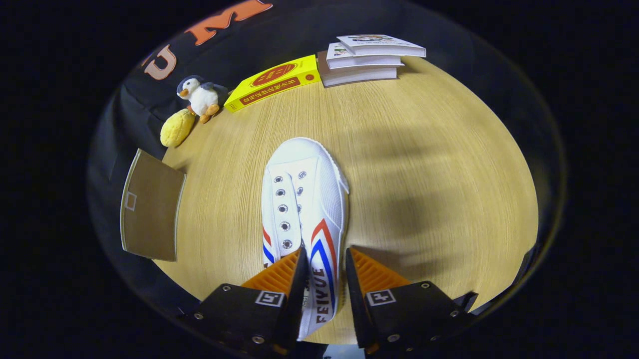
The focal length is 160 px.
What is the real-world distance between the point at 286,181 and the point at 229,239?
0.141 meters

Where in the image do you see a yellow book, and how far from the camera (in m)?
(274, 82), 0.298 m

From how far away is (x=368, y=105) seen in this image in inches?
8.90

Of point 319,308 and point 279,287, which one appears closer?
point 279,287

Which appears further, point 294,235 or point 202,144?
point 202,144

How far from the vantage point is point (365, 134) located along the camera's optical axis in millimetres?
200

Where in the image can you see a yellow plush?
(177, 128)

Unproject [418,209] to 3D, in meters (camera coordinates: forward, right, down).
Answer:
(0.141, 0.092, 0.026)

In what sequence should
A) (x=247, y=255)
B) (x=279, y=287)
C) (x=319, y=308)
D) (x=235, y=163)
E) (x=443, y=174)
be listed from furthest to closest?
(x=235, y=163) > (x=247, y=255) > (x=443, y=174) > (x=319, y=308) > (x=279, y=287)

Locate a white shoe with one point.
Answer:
(304,199)

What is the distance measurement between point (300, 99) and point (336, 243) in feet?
1.012

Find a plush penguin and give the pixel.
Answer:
(199,97)

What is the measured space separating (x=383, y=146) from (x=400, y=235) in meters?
0.119

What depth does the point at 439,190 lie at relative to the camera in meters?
0.141

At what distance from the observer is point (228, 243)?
19.1cm

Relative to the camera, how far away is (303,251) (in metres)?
0.134

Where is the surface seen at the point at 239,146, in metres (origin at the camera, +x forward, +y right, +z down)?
(0.275, -0.164, -0.088)

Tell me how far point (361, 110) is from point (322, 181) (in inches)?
6.35

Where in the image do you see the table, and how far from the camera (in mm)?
[424, 164], 158 mm

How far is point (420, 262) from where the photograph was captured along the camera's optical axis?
118 millimetres

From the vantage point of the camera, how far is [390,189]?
160mm

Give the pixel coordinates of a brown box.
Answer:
[150,209]

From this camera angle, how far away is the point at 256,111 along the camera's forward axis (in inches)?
12.57
